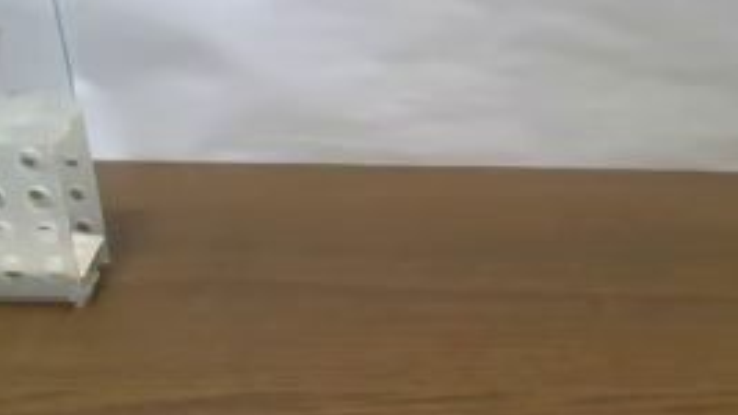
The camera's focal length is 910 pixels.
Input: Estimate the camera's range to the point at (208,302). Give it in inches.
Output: 18.8 in.
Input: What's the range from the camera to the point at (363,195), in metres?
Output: 0.598 m.
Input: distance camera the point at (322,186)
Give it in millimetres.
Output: 607 mm.
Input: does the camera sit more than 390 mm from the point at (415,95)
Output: Yes.
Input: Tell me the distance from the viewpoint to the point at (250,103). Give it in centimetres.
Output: 62.7 cm.
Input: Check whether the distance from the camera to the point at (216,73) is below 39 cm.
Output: No.
